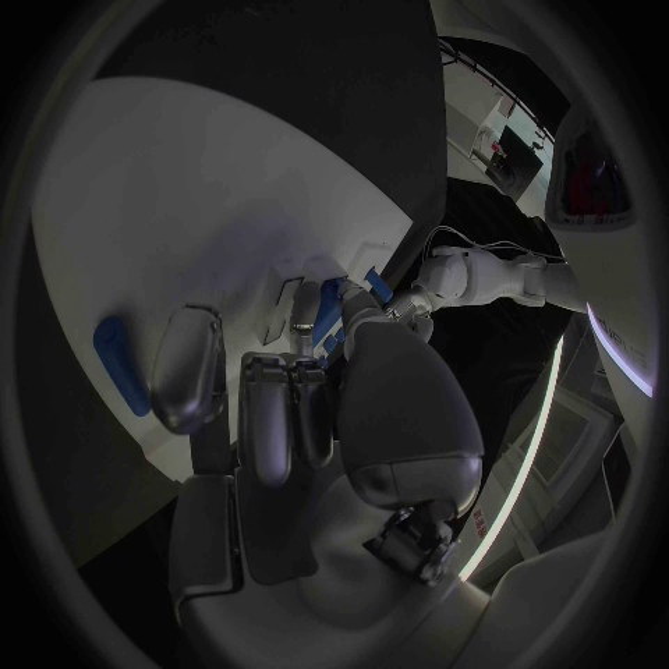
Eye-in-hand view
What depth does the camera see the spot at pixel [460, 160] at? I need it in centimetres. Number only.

101.4

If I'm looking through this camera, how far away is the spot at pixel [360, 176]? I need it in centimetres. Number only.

11.5

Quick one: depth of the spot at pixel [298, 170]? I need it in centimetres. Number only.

8.0

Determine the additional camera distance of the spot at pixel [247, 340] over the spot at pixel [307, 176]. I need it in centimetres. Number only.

5.7

